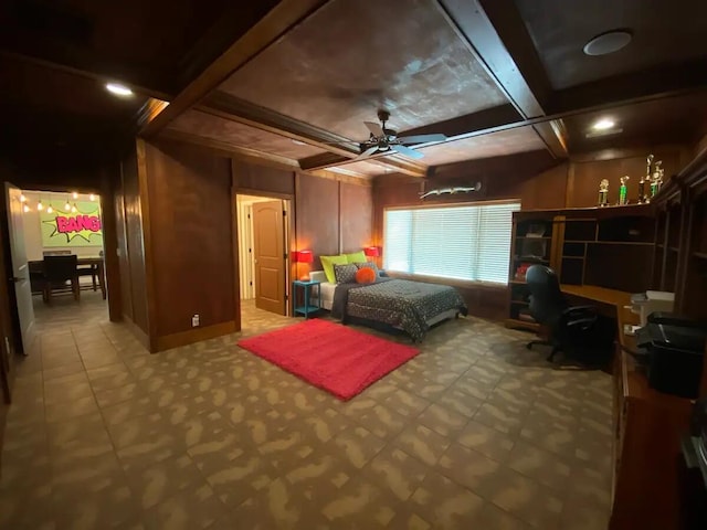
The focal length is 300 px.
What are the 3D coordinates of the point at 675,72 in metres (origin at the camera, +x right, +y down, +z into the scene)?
(2.34, -1.40, 2.19)

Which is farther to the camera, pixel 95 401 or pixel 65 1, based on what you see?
pixel 95 401

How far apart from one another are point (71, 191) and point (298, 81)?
419 cm

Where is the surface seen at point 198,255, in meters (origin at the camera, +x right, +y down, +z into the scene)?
(-2.05, -0.12, 3.97)

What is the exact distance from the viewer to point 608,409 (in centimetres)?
253

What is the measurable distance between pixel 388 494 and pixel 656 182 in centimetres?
427

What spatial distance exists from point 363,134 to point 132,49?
2.31 m

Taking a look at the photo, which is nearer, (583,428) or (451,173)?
(583,428)

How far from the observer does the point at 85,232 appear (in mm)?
8672

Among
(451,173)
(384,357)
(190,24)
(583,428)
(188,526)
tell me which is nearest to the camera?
(188,526)

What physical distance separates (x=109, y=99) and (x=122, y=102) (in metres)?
0.09

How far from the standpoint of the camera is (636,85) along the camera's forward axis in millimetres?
2305

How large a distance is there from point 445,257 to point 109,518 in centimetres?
535

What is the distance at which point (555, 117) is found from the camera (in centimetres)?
270

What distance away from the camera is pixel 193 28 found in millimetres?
1875

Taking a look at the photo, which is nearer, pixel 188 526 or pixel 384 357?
pixel 188 526

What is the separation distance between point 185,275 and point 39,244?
24.2 feet

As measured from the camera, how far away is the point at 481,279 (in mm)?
5277

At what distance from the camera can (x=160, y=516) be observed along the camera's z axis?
1557 millimetres

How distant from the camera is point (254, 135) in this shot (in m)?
3.76

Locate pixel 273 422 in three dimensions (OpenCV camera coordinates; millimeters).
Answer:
(-621, 1221, 2330)

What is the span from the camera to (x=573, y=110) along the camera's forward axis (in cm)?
258

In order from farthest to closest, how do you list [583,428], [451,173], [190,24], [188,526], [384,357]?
[451,173], [384,357], [583,428], [190,24], [188,526]
